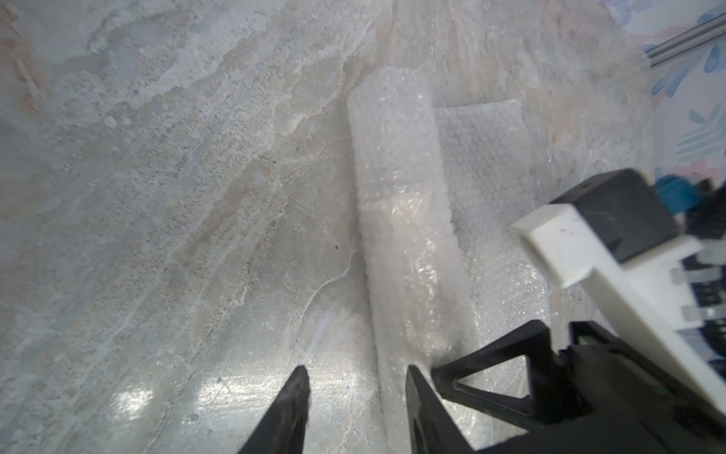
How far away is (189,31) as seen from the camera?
17.4 centimetres

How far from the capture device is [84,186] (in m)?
0.147

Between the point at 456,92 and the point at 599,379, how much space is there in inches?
10.30

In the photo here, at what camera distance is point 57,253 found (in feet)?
0.462

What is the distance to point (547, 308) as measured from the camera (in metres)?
0.324

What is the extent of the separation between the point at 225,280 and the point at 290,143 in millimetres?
106

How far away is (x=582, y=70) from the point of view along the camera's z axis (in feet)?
1.317

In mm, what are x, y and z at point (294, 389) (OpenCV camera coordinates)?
(-20, 47, 79)

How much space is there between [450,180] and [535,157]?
0.513 ft

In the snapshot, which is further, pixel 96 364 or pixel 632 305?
pixel 96 364

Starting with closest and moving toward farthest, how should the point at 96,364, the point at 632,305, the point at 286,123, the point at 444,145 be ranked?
1. the point at 632,305
2. the point at 96,364
3. the point at 286,123
4. the point at 444,145

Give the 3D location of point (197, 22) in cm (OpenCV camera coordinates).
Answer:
(-11.2, -13.5, 17.6)

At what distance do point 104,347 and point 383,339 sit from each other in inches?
6.86

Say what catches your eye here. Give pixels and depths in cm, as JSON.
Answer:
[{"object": "bubble wrap", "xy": [400, 220], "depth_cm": 18.3}]

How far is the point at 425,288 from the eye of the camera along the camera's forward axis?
0.181 meters

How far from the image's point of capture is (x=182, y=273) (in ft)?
0.540

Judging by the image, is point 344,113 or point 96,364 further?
point 344,113

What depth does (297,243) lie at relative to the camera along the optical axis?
0.645 feet
